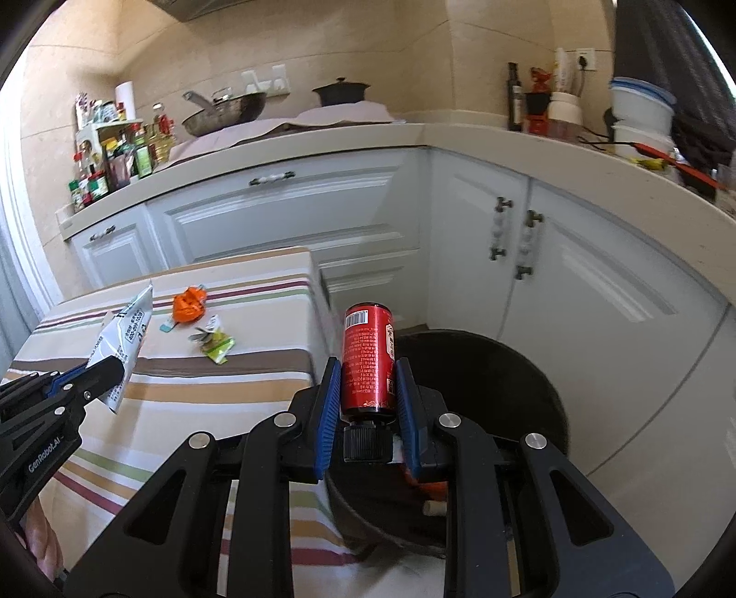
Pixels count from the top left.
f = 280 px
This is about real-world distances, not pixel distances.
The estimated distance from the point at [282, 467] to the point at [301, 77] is 1.313 m.
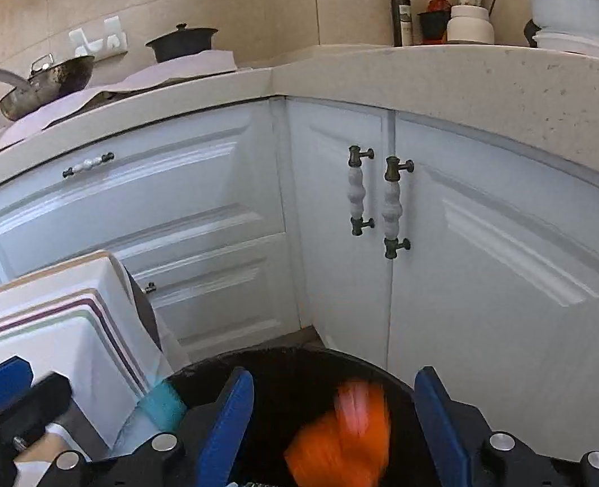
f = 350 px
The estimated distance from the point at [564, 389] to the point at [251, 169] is 0.678 m.
